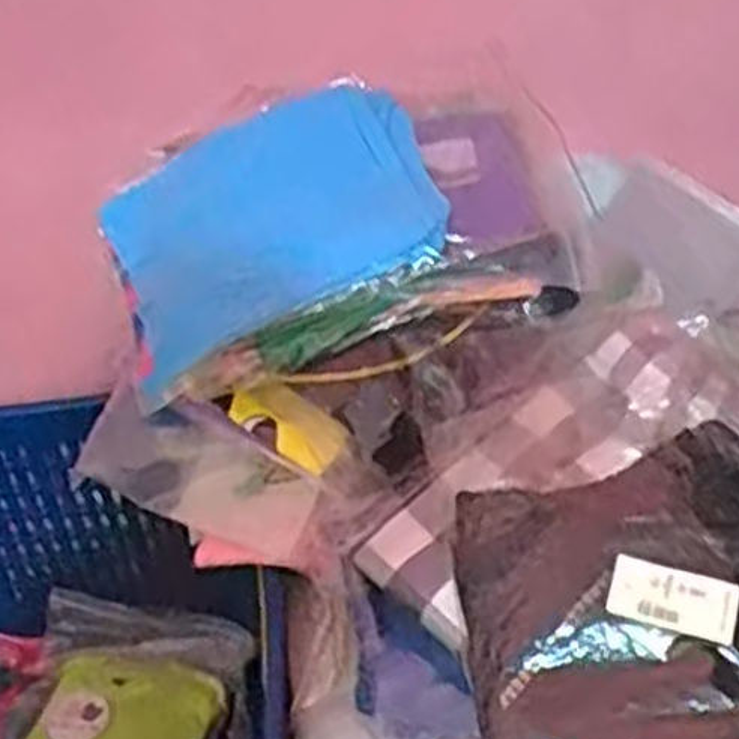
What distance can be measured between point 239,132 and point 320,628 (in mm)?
338

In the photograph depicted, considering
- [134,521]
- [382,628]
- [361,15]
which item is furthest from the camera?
[134,521]

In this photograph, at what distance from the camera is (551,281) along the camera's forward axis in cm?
68.7

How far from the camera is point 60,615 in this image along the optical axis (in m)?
1.01

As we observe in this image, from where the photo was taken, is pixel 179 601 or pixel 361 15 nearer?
pixel 361 15

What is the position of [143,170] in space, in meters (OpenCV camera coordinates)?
(-0.164, -0.144, 0.784)

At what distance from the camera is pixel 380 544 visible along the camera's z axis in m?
0.64

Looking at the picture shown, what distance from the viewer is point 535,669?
0.55 meters

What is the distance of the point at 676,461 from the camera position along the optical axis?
58.9cm

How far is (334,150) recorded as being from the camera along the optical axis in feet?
2.37

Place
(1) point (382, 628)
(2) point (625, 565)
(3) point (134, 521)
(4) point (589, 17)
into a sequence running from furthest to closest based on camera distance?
(3) point (134, 521)
(4) point (589, 17)
(1) point (382, 628)
(2) point (625, 565)

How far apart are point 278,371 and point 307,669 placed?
0.18 meters

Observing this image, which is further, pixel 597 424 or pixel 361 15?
pixel 361 15

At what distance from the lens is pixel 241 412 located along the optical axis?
70.4 centimetres

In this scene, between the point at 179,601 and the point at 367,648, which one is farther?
the point at 179,601

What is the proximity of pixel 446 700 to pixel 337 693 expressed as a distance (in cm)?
8.5

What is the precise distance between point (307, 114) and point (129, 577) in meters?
0.49

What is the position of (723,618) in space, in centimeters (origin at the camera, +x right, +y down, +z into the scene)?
(17.5, 12.3, 54.9)

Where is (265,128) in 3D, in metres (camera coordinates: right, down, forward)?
(-0.072, -0.166, 0.748)

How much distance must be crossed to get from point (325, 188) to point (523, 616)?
1.037 feet

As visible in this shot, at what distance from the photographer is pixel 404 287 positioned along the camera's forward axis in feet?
2.18

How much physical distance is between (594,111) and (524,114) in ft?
0.71

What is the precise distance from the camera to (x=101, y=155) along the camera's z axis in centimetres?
73.2
